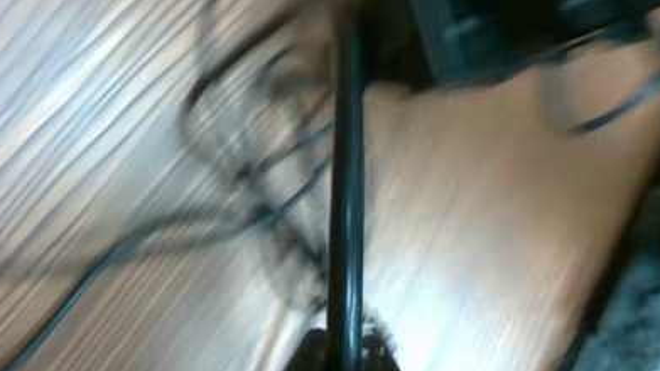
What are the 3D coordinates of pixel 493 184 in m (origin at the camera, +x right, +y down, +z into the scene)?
(0.113, -0.001, 0.373)

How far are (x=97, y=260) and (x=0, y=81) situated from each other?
99 millimetres

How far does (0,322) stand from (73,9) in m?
0.158

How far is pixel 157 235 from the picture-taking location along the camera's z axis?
29.5 centimetres

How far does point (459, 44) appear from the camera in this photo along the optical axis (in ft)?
0.597

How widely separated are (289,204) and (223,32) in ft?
0.342

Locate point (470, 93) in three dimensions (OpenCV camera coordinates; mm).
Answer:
(95, -62, 366)

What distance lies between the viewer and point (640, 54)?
0.426 m

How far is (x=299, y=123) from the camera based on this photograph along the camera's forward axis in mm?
323

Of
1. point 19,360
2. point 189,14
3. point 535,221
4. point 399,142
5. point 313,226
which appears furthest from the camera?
point 535,221

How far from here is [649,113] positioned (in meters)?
0.428

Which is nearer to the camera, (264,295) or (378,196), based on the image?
(264,295)

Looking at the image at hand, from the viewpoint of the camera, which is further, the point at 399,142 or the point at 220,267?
the point at 399,142

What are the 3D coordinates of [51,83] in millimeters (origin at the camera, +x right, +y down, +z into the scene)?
(-139, -51, 277)

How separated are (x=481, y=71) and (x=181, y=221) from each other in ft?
0.598

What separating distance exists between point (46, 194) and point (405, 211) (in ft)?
0.662

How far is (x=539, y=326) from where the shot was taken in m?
0.385

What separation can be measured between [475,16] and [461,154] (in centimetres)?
18.3

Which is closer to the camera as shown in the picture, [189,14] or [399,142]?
[189,14]

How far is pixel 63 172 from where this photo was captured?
0.913 ft

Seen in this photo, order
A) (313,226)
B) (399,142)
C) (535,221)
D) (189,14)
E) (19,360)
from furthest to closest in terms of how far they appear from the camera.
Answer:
(535,221), (399,142), (313,226), (189,14), (19,360)

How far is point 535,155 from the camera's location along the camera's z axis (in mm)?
387

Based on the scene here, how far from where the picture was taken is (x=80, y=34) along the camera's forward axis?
0.281 m
